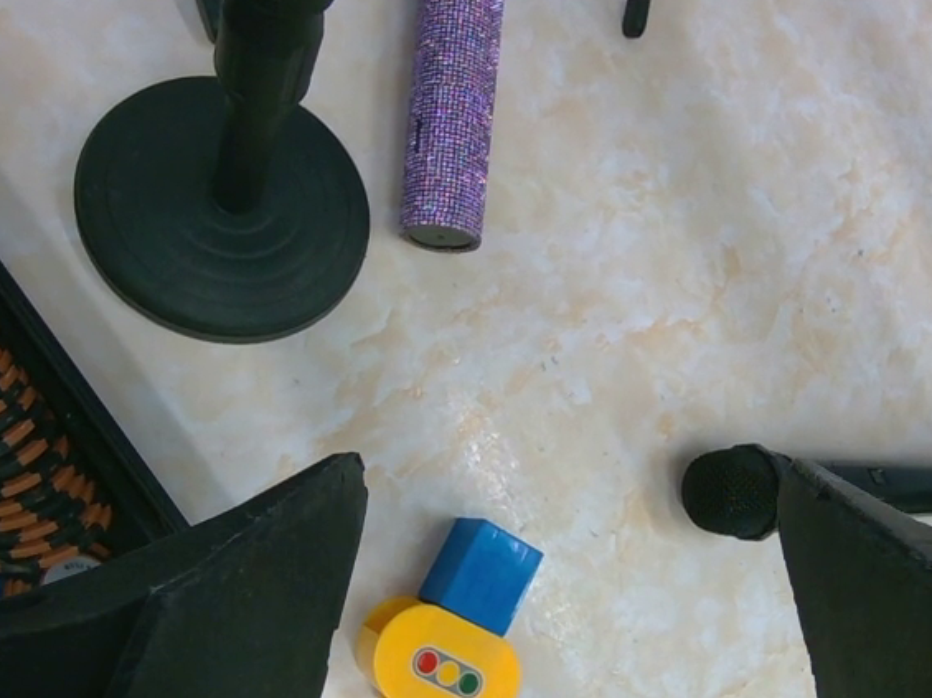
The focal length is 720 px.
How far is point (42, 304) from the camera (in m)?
0.259
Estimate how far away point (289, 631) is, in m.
0.111
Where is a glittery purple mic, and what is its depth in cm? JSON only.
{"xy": [437, 75], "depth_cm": 31.3}
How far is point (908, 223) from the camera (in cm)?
51.4
